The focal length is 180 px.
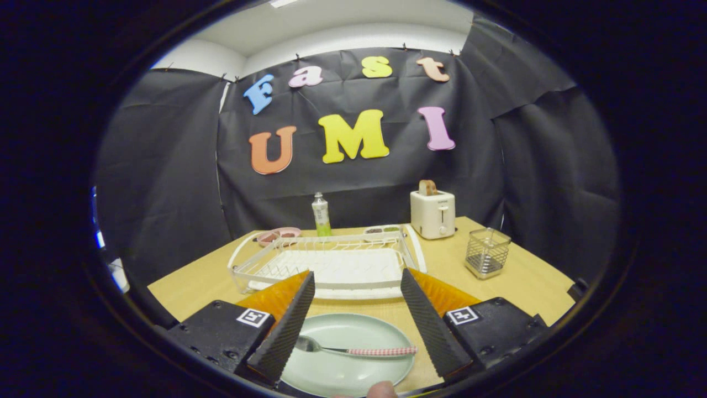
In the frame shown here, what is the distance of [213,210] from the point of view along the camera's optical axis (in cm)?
80.2

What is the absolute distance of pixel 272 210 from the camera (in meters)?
0.927

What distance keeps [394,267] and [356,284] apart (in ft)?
0.564

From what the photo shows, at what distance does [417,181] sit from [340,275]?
0.682 m

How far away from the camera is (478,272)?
11.95 inches

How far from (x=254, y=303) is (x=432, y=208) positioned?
1.897 ft

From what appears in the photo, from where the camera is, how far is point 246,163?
0.876 m

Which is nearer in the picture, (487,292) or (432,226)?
(487,292)

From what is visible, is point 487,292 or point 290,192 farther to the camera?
point 290,192

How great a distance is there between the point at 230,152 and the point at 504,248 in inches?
53.03

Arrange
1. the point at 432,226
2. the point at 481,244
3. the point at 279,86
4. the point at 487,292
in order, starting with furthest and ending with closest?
the point at 279,86
the point at 432,226
the point at 481,244
the point at 487,292

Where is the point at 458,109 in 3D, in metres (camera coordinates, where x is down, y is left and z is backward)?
(-0.646, -0.598, -0.796)

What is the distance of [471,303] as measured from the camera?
74 mm

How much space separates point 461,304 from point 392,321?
0.216m

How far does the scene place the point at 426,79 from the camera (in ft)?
2.561

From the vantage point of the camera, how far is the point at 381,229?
760 mm

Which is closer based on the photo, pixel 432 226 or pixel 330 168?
pixel 432 226

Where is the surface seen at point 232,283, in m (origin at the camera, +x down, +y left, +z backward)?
(0.250, 0.343, -0.339)

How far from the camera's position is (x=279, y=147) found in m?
0.885

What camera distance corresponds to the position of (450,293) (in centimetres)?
9.2

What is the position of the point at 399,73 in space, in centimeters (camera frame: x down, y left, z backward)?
(-93.7, -25.7, -79.3)

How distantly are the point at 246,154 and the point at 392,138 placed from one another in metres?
0.852

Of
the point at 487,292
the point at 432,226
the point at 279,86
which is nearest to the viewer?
the point at 487,292
